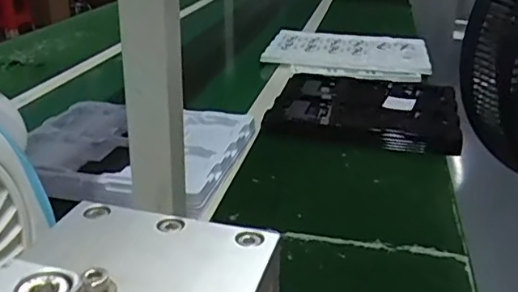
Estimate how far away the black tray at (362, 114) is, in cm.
100.8
